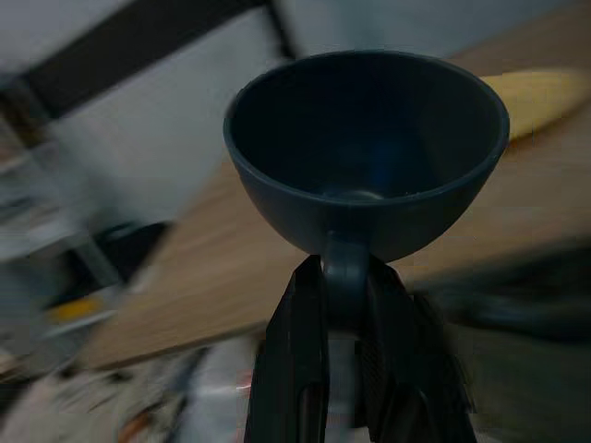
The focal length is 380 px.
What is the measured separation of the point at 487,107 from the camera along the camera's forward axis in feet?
0.371

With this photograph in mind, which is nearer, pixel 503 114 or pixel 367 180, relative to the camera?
pixel 503 114

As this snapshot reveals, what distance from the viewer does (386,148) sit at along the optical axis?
6.45 inches

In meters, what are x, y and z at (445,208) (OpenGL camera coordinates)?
(0.039, 0.002, -0.098)

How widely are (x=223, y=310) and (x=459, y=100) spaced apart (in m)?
0.285

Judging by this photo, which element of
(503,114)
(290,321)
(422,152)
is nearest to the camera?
(290,321)

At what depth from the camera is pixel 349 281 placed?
0.088 meters

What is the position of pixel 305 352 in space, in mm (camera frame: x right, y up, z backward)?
(2, -23, -65)

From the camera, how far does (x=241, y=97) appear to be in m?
0.128

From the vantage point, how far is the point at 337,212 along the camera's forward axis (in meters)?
0.092

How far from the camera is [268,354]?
0.233 feet

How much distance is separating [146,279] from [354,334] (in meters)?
0.442

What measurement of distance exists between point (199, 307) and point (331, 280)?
31.1 cm

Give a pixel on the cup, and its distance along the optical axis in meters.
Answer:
(367,157), 0.170 meters

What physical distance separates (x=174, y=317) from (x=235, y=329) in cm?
8.8

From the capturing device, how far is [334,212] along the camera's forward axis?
0.093m

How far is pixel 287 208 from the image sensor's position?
0.332ft
